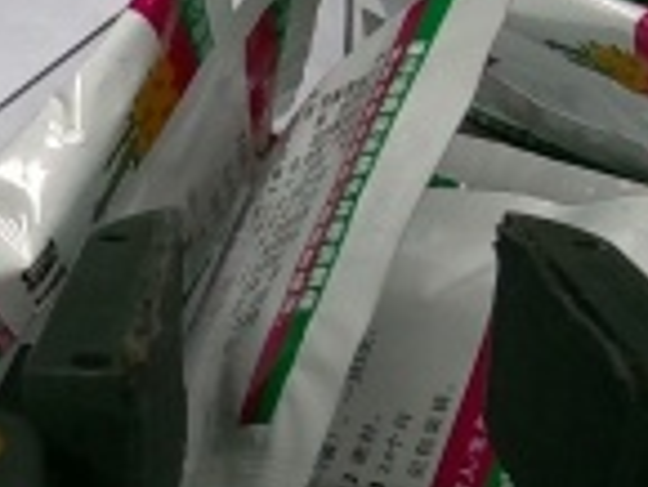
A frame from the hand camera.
From the lens, the spot at pixel <489, 274> is about 13.3 cm away.
The camera sees the sachets @ <364, 172> at a depth of 11.1 cm.
Measured from the camera, the spot at pixel <632, 230> is 12.5 cm away.
The camera depth at the spot at pixel <243, 386> is 10.7 cm.
Weighing the spot at pixel <216, 131> against the spot at pixel <73, 417> for camera distance, the nearer is the spot at pixel <73, 417>.
The camera's distance to the spot at pixel <37, 163> comes out to 12.7 cm.
